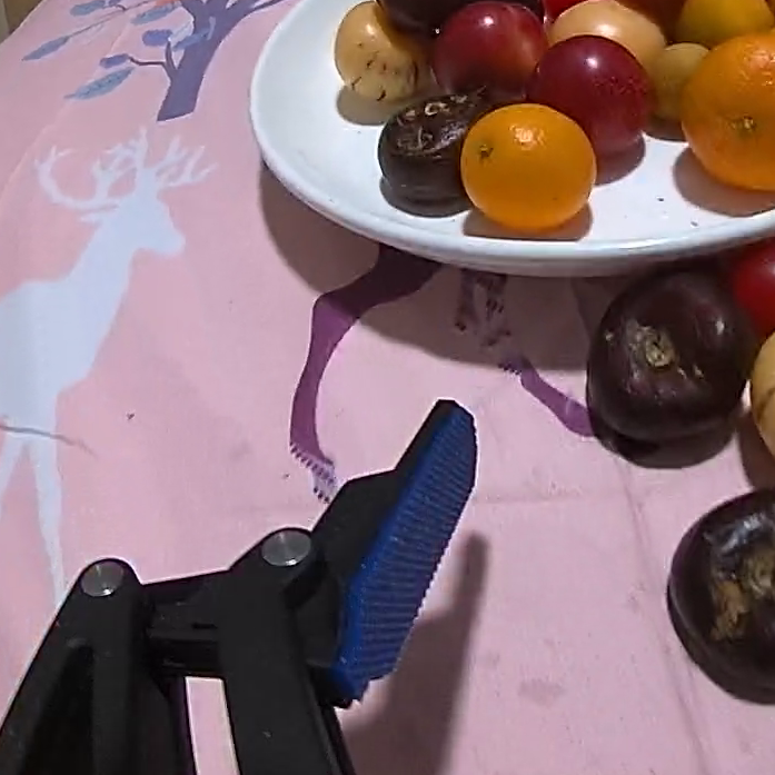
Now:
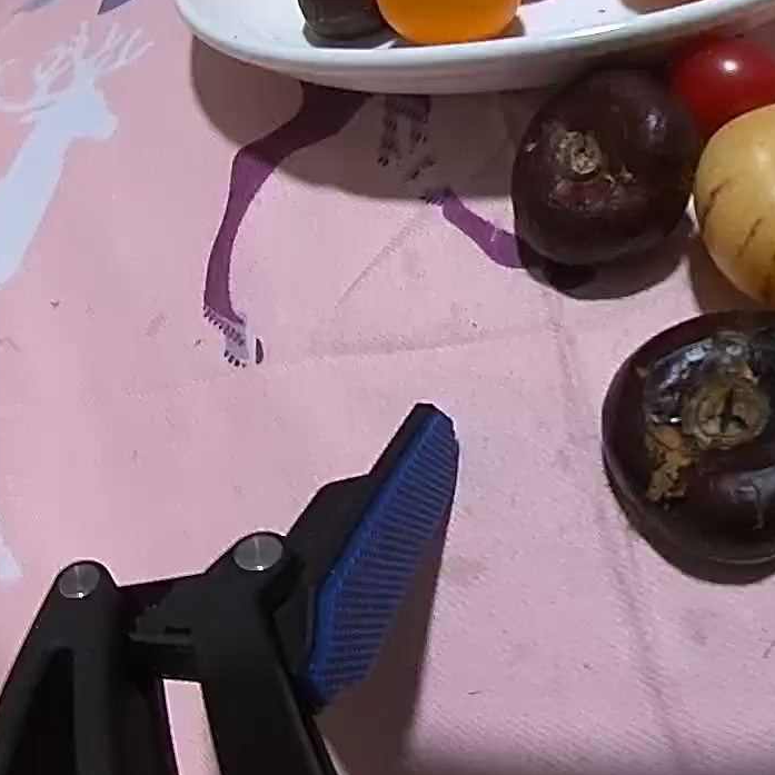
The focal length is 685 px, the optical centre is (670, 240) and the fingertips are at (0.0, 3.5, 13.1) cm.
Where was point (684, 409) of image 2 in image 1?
[742, 568]
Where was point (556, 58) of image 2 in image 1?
[632, 259]
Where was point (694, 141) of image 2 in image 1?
[752, 342]
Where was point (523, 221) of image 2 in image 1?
[597, 398]
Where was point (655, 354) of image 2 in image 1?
[719, 522]
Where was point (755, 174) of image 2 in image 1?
out of view
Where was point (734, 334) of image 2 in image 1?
out of view
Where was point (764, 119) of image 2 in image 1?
out of view
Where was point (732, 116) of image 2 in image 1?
out of view
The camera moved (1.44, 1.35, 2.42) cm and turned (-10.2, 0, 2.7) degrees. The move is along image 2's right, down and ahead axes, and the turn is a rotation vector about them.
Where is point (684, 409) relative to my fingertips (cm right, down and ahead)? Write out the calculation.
In image 1: (742, 568)
Lens distortion: too large to triangulate
Estimated depth ~ 10.5 cm
Right of the camera = (x - centre x) * depth / focal length = (684 - 670) * 10.5 / 685 = 0.2 cm
Down from the camera = (y - centre y) * depth / focal length = (409 - 240) * 10.5 / 685 = 2.6 cm
From the fingertips = (right, down, depth) - fingertips = (0.2, 2.6, 10.5) - (0.0, 3.5, 13.1) = (0.2, -0.9, -2.6) cm
Would closing now pinch that exact spot? maybe
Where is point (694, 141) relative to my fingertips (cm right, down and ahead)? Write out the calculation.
In image 1: (752, 342)
Lens distortion: small
Without the rotation = (752, 342) rotated by (10.2, 0, -2.7) degrees = (753, 215)
Parallax in y = 215 - 141 = 74 px
Pixels from centre = 215 - 240 = -25 px
Depth = (focal length * move down - pixels from centre * move ahead) / parallax = (685 * 1.35 - (-25) * 2.42) / 74 = (924.75 - (-60.5)) / 74 = 985.25 / 74 = 13.3 cm
Right of the camera = (x - centre x) * depth / focal length = (694 - 670) * 13.3 / 685 = 0.5 cm
Down from the camera = (y - centre y) * depth / focal length = (141 - 240) * 13.3 / 685 = -1.9 cm
From the fingertips = (right, down, depth) - fingertips = (0.5, -1.9, 13.3) - (0.0, 3.5, 13.1) = (0.5, -5.4, 0.2) cm
Would closing now pinch that exact spot? no
